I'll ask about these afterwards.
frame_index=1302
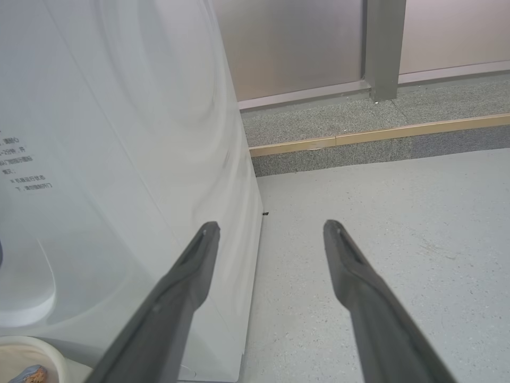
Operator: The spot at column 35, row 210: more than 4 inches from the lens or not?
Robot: yes
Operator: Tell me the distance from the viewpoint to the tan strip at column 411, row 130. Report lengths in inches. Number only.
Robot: 31.4
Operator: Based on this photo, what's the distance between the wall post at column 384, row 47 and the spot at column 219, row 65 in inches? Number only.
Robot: 27.3
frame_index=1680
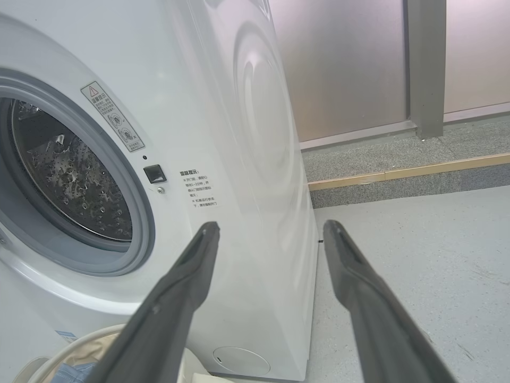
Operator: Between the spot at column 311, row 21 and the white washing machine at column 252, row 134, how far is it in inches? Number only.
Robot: 36.0
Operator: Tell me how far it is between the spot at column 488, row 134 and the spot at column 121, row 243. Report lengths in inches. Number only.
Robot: 48.6
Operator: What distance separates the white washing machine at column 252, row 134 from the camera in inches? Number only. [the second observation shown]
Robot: 14.7
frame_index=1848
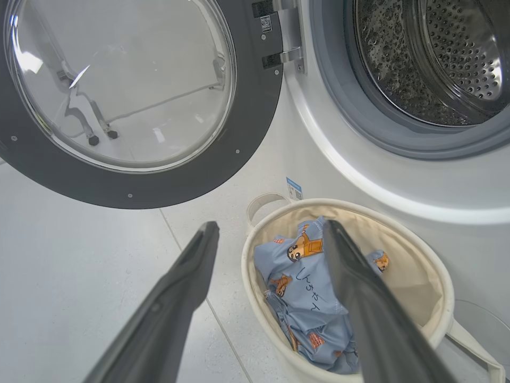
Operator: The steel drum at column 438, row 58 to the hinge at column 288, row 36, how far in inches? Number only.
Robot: 13.8
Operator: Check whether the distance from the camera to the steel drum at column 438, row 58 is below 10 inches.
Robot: no
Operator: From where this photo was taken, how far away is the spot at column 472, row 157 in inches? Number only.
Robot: 11.3
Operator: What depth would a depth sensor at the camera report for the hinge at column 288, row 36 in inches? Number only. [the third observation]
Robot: 17.2
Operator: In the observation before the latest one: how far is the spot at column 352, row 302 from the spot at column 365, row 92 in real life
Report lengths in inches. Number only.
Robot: 48.1
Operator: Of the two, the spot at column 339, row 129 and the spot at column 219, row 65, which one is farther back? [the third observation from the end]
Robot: spot at column 339, row 129
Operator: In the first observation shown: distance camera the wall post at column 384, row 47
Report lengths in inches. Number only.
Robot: 34.0
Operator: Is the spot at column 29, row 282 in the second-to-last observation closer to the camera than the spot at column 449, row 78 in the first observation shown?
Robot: yes
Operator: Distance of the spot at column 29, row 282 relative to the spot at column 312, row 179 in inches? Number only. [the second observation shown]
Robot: 33.8
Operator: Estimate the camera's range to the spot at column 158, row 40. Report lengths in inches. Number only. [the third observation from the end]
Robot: 11.1
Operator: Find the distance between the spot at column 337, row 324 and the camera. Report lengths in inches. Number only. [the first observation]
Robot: 19.4
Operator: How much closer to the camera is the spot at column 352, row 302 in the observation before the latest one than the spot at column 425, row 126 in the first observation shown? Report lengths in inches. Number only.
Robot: 27.8
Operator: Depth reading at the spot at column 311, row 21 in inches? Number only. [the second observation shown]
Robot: 40.4
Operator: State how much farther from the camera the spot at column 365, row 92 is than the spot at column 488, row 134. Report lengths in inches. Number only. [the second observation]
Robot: 8.1
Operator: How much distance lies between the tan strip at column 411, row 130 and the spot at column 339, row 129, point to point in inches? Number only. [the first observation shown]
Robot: 8.8
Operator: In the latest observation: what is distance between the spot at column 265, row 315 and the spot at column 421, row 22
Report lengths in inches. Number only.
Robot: 24.7
